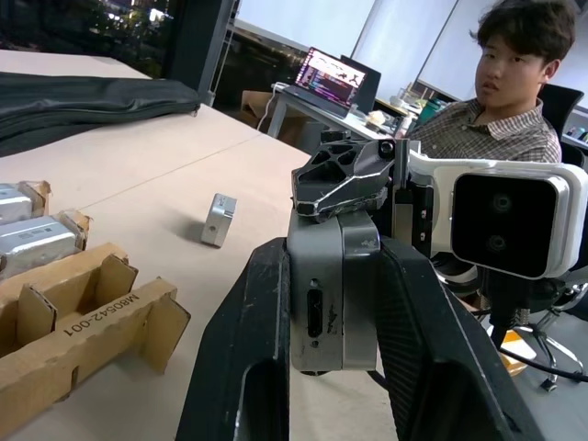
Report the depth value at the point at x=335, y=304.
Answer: ~3.6 in
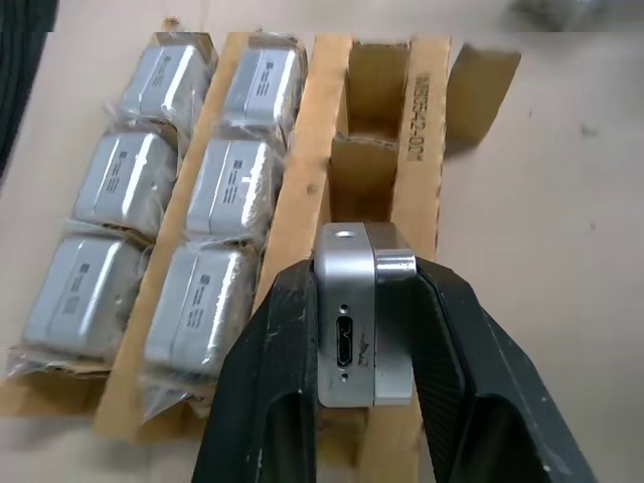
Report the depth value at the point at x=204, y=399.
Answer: ~4.7 in
